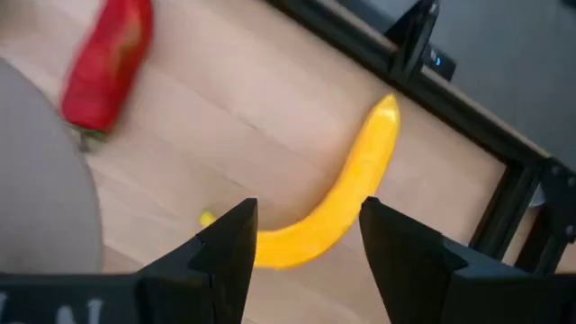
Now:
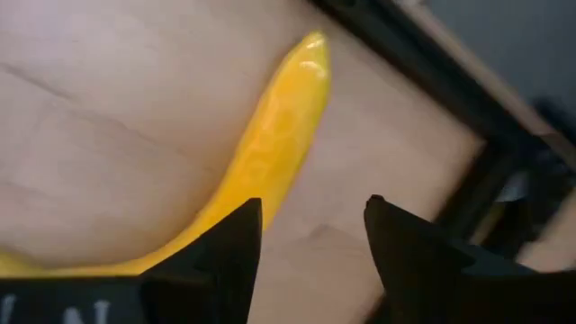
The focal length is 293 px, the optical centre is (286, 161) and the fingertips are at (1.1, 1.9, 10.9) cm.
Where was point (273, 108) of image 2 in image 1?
[366, 139]
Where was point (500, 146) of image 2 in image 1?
[520, 166]
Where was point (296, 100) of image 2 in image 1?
[380, 135]
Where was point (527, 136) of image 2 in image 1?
[541, 159]
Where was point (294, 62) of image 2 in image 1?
[378, 112]
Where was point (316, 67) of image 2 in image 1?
[391, 115]
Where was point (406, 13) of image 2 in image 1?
[442, 86]
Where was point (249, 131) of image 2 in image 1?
[352, 153]
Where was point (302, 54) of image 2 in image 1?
[382, 108]
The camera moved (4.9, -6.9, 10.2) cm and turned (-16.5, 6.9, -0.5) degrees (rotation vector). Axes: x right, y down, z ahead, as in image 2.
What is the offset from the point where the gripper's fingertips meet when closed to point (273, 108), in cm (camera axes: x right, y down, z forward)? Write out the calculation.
Same point in image 1: (366, 139)
Lens distortion: small
Without the rotation = (366, 139) rotated by (16.5, -6.9, 0.5) degrees = (333, 52)
Shift in x = 333 - 273 = 60 px
Pixels from centre = 333 - 286 = 47 px
Depth = (focal length * move right - pixels from centre * move ahead) / shift = (293 * 4.9 - 47 * 10.2) / 60 = (1435.7 - 479.4) / 60 = 956.3 / 60 = 15.9 cm
Right of the camera = (x - centre x) * depth / focal length = (273 - 286) * 15.9 / 293 = -0.7 cm
Down from the camera = (y - centre y) * depth / focal length = (108 - 161) * 15.9 / 293 = -2.9 cm
From the fingertips = (right, down, depth) - fingertips = (-0.7, -2.9, 15.9) - (1.1, 1.9, 10.9) = (-1.8, -4.8, 5.0) cm
Between the fingers? no
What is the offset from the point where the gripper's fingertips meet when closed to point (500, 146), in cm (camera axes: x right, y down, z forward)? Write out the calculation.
Same point in image 1: (520, 166)
Lens distortion: small
Without the rotation = (520, 166) rotated by (16.5, -6.9, 0.5) degrees = (474, 85)
Shift in y = 85 - 146 = -61 px
Pixels from centre = 85 - 161 = -76 px
Depth = (focal length * move down - pixels from centre * move ahead) / shift = (293 * (-6.9) - (-76) * 10.2) / (-61) = (-2021.7 - (-775.2)) / (-61) = -1246.5 / (-61) = 20.4 cm
Right of the camera ~ 15.1 cm
Down from the camera ~ -1.1 cm
From the fingertips = (right, down, depth) - fingertips = (15.1, -1.1, 20.4) - (1.1, 1.9, 10.9) = (14.0, -3.0, 9.5) cm
Between the fingers? no
